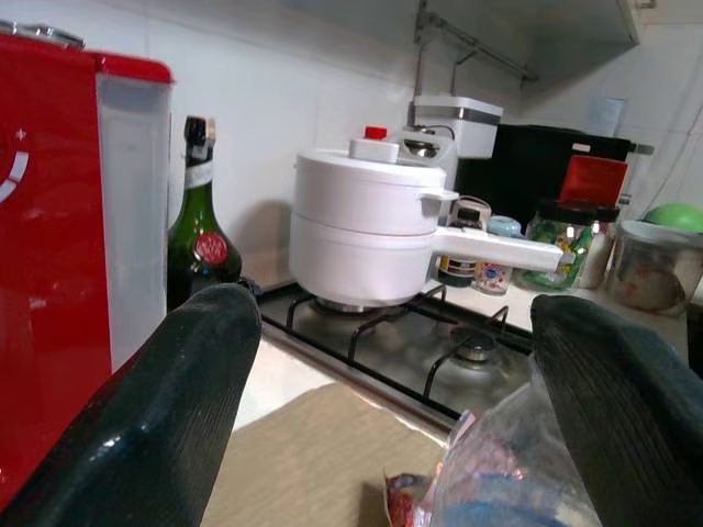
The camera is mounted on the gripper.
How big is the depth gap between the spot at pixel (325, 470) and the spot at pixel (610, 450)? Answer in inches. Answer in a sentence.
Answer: My estimate is 10 inches.
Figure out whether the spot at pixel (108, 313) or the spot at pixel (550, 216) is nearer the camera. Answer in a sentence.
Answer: The spot at pixel (108, 313) is nearer the lens.
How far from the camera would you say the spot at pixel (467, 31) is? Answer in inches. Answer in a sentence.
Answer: That's 39 inches.
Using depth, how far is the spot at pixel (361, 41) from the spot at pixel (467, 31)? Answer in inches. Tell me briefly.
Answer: Looks like 14 inches.
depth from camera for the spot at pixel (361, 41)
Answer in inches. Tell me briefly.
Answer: Looks like 30 inches.
